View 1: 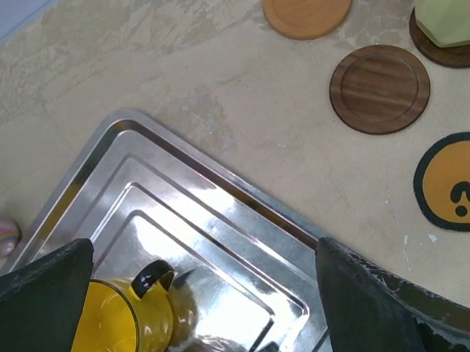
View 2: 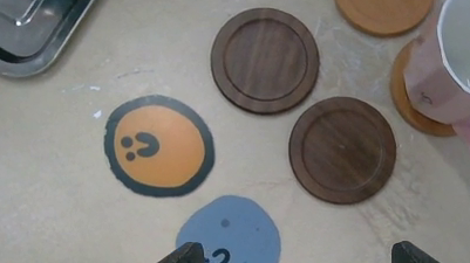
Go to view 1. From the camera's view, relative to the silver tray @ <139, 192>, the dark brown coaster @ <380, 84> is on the right.
